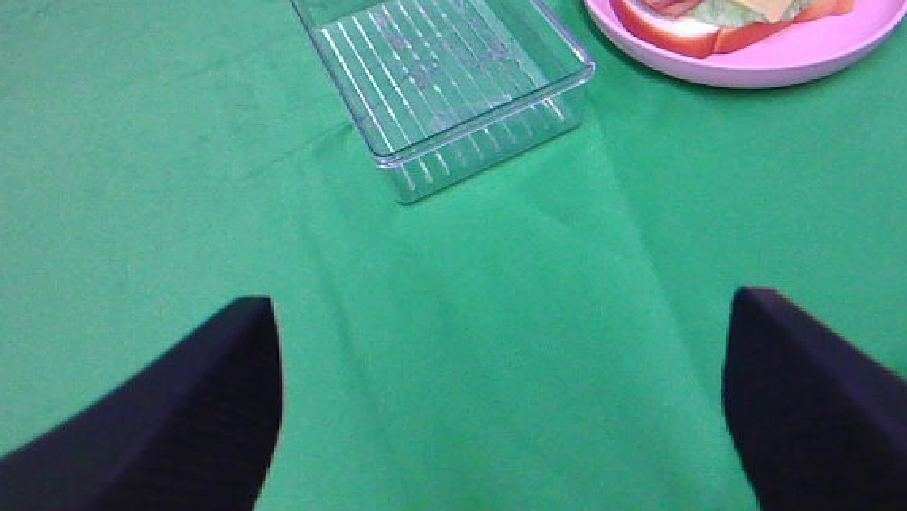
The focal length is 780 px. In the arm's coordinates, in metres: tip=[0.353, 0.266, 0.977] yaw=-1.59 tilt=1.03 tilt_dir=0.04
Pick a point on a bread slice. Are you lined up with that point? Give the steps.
Bread slice: at (690, 37)
Spot straight below the gripper: below the picture
Error right in the picture ~ 0.100 m
Error up in the picture ~ 0.293 m
Picture right, in the arm's axes = (cos(yaw), sin(yaw)) = (cos(-1.59), sin(-1.59)) = (-0.019, -1.000)
Picture up, in the arm's axes = (-sin(yaw), cos(yaw)) = (1.000, -0.019)
Move = error right * picture right + error up * picture up = 0.100 * (-0.019, -1.000) + 0.293 * (1.000, -0.019) = (0.291, -0.106) m
Goal = tip + move = (0.353, 0.266) + (0.291, -0.106) = (0.644, 0.160) m
Distance to move = sqrt(0.291**2 + (-0.106)**2) = 0.310 m
Lined up (within 0.02 m)? 0.310 >= 0.02, so no
